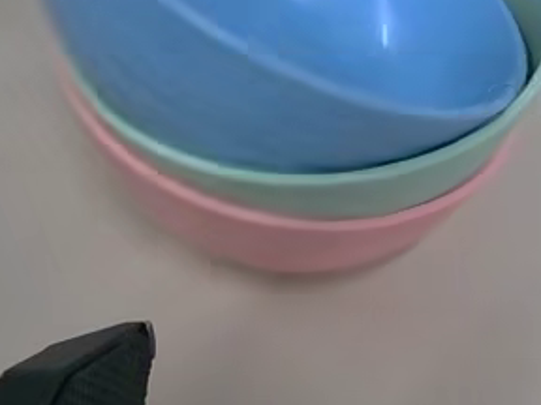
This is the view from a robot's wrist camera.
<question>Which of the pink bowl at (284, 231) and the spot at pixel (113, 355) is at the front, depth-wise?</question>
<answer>The spot at pixel (113, 355) is closer to the camera.</answer>
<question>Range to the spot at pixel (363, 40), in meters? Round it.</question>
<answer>Around 0.26 m.</answer>
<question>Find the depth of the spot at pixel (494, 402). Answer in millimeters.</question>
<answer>It's about 223 mm away.</answer>
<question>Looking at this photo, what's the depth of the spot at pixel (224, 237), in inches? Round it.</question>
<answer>Roughly 8 in from the viewpoint.</answer>
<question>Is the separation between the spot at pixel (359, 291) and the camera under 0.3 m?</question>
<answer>yes</answer>
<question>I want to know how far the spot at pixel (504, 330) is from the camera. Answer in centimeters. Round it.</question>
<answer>It's 24 cm away.</answer>
